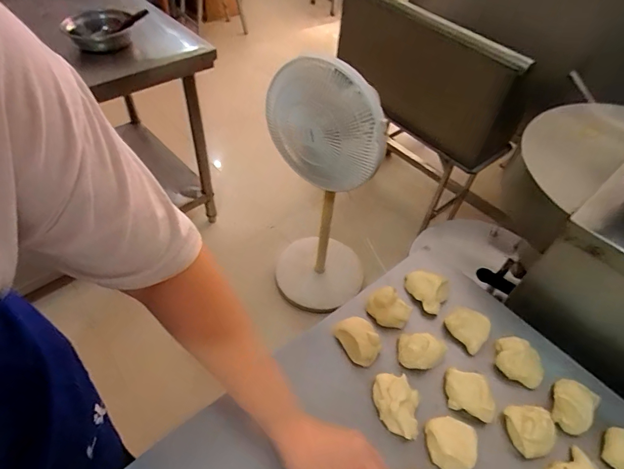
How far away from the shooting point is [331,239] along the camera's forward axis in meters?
1.732

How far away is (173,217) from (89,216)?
83mm

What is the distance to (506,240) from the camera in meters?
1.087

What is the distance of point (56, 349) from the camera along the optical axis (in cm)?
51.3

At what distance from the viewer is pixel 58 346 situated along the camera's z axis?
0.517m

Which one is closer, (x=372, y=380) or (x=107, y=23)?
(x=372, y=380)

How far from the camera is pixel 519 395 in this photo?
55.4 centimetres

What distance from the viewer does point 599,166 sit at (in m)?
1.105

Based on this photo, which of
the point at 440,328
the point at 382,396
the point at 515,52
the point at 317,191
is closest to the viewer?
the point at 382,396

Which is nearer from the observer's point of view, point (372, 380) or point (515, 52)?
point (372, 380)

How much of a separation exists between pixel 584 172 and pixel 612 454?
0.901m

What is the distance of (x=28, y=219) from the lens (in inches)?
10.54

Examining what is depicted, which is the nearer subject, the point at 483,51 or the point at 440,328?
the point at 440,328

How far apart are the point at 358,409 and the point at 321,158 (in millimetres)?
619

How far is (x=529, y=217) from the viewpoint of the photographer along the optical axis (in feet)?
5.274

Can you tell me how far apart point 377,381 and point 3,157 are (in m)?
0.471

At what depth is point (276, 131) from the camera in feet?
3.482

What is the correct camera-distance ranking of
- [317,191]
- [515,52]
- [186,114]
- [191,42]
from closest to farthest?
[515,52] < [191,42] < [186,114] < [317,191]

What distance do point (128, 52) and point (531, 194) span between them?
58.70 inches

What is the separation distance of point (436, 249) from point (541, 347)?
1.676ft

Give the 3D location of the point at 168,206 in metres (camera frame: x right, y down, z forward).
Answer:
(-0.132, -0.025, 0.360)

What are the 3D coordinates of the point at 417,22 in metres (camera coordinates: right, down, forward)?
(0.336, -0.677, 1.243)

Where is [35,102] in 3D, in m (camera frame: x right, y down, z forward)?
(-0.162, -0.077, 0.228)
